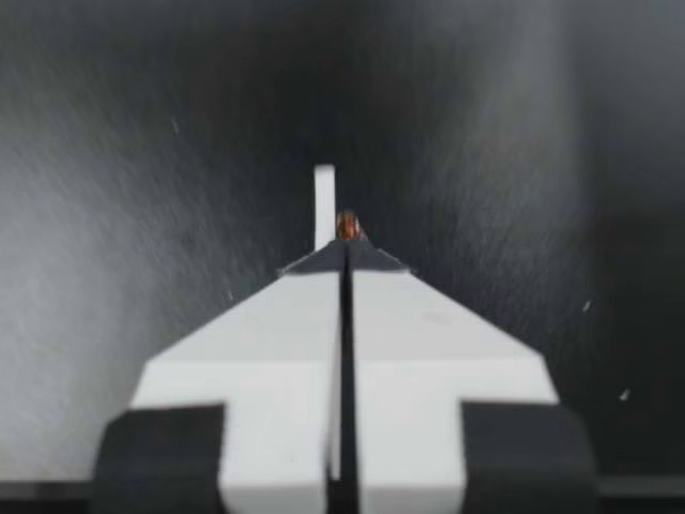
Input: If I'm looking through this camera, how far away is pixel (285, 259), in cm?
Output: It's about 31.2 centimeters away.
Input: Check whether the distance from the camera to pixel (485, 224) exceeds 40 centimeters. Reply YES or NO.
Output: NO
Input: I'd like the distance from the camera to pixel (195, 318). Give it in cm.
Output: I'd estimate 30.3 centimeters.
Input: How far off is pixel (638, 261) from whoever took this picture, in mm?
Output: It's about 319 millimeters away.
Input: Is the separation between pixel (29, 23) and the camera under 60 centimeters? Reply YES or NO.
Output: YES
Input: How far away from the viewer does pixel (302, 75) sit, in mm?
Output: The camera is 354 millimeters from pixel (302, 75).
